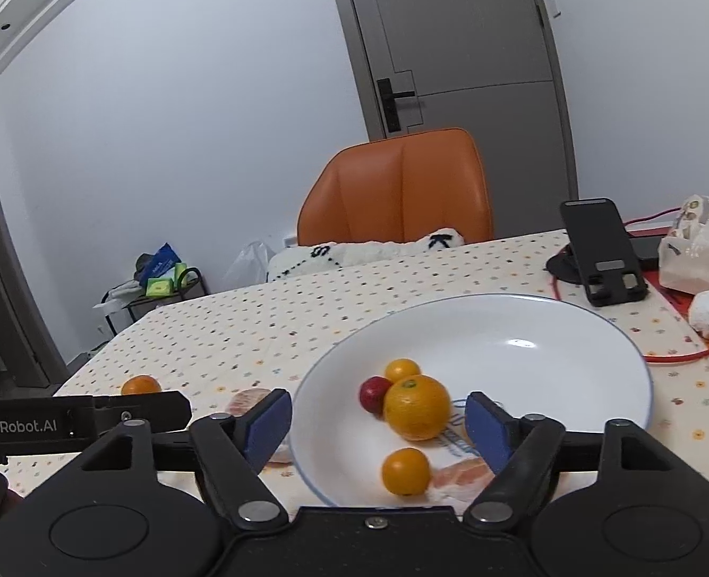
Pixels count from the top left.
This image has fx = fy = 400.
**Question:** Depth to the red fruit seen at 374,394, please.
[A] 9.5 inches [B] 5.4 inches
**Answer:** A

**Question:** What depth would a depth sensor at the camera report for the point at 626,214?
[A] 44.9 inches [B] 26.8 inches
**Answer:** A

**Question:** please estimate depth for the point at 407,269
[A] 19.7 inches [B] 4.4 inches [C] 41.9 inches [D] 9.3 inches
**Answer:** A

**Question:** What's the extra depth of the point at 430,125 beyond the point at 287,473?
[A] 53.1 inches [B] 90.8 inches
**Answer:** A

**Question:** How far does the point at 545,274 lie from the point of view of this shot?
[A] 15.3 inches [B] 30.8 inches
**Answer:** A

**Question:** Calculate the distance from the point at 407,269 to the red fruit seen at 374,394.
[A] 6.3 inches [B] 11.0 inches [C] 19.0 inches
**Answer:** B

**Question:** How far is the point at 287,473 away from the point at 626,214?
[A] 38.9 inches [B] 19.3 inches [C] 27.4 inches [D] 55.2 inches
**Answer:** D

